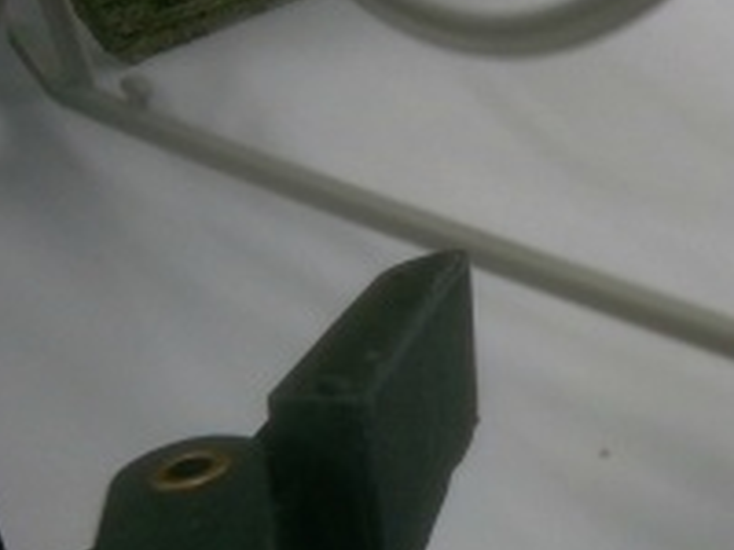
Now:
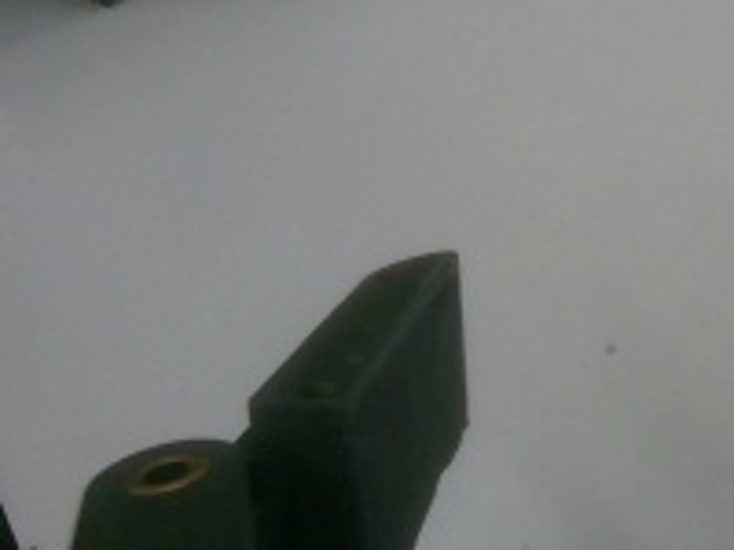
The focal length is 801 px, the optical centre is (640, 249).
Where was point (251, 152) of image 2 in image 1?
[269, 228]
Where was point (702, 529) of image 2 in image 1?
out of view
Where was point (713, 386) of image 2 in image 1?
[700, 496]
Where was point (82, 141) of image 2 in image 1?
[105, 205]
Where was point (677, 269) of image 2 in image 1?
[671, 375]
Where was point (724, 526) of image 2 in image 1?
out of view
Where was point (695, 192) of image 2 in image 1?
[691, 297]
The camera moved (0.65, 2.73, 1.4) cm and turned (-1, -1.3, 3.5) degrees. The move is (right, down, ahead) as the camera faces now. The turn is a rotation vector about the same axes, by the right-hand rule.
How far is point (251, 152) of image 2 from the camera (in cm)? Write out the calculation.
Same point in image 1: (269, 228)
Lens distortion: small
Without the rotation = (269, 228) rotated by (1, 1.3, -3.5) degrees = (290, 236)
Shift in y = 236 - 152 = 84 px
Pixels from centre = 236 - 249 = -13 px
Depth = (focal length · move down - pixels from centre · move ahead) / shift = (801 · 2.73 - (-13) · 1.4) / 84 = (2186.73 - (-18.2)) / 84 = 2204.93 / 84 = 26.2 cm
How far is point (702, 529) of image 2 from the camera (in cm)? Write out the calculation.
Same point in image 1: out of view, so can't triangulate
Depth by eye ≈ 18.1 cm
